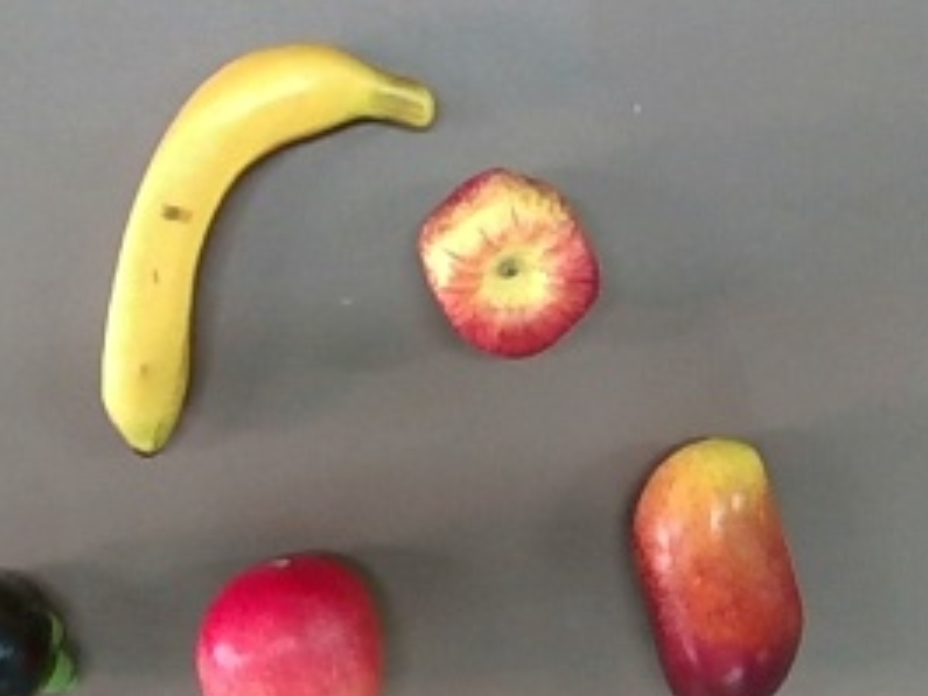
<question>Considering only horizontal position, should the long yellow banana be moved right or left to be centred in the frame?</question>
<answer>Right</answer>
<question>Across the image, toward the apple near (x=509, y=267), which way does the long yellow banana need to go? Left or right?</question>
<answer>Right</answer>
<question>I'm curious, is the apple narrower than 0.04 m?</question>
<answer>No</answer>
